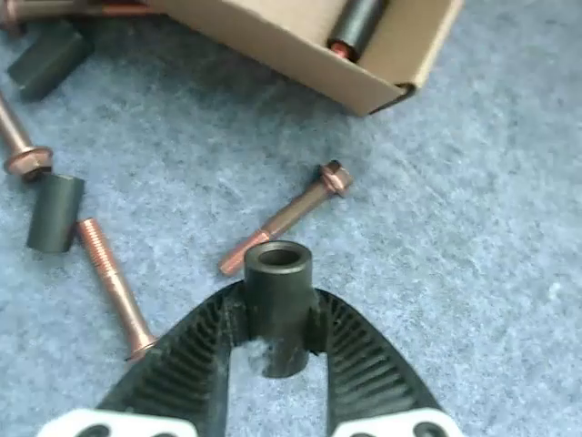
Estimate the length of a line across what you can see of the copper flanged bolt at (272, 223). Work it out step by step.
Real size ≈ 7.4 cm
Edge pixels: (219, 262), (345, 170)
Apparent size = √((345 − 219)² + (262 − 170)²) = 156 px
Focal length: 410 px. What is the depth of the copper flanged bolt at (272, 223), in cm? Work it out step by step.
Depth = focal length × real size / apparent size = 410 × 7.4 / 156 = 19.4 cm
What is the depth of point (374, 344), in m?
0.098
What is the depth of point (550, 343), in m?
0.213
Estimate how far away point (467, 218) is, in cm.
20.9
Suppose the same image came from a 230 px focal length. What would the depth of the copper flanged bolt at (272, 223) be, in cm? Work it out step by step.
Depth = focal length × real size / apparent size = 230 × 7.4 / 156 = 10.9 cm
